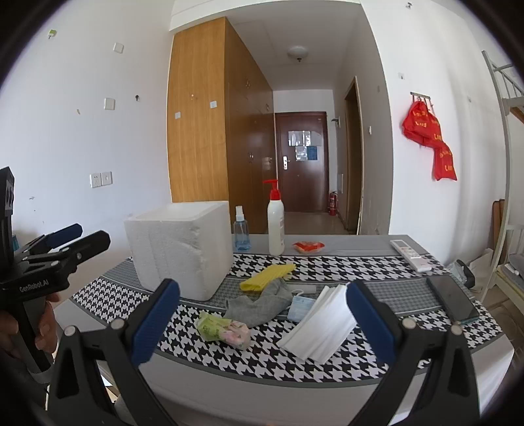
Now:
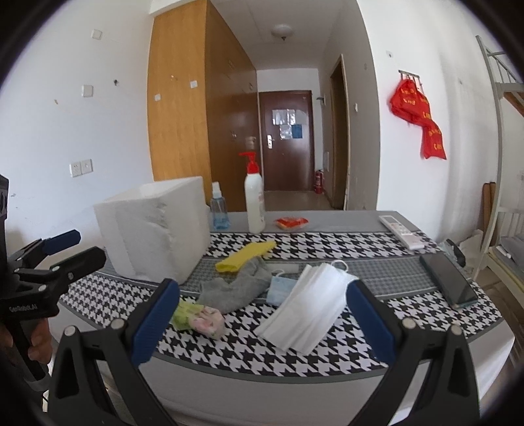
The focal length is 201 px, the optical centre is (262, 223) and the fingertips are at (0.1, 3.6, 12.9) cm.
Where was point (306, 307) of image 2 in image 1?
[323, 323]
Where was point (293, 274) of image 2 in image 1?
[311, 294]
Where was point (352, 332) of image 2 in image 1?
[363, 345]
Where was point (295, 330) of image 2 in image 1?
[313, 342]
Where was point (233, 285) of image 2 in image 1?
[258, 302]
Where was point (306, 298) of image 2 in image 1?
[323, 315]
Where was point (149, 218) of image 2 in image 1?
[182, 239]
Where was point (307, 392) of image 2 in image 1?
[322, 395]
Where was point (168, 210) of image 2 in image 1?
[201, 232]
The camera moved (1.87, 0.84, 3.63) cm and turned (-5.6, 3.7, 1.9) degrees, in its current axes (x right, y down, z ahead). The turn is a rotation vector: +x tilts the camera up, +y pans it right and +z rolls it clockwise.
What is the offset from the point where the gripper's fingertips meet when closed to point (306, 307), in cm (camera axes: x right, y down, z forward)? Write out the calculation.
Same point in image 1: (323, 323)
Lens distortion: too large to triangulate
Depth by eye ~ 21.1 cm
Right of the camera ~ 5.0 cm
Down from the camera ~ 9.7 cm
Offset = (right, down, depth) - fingertips = (5.0, 9.7, 21.1) - (0.1, 3.6, 12.9) = (4.9, 6.1, 8.2) cm
Between the fingers? no
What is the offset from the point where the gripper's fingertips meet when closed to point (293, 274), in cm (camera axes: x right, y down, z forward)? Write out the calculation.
Same point in image 1: (311, 294)
Lens distortion: small
With the camera's turn undone = (311, 294) rotated by (5.6, -3.7, -1.9) degrees = (298, 270)
Shift in x = 298 - 293 = 5 px, too small to triangulate
Depth by eye ~ 33.5 cm
Right of the camera ~ 5.3 cm
Down from the camera ~ 8.9 cm
Offset = (right, down, depth) - fingertips = (5.3, 8.9, 33.5) - (0.1, 3.6, 12.9) = (5.2, 5.3, 20.6) cm
Between the fingers? no
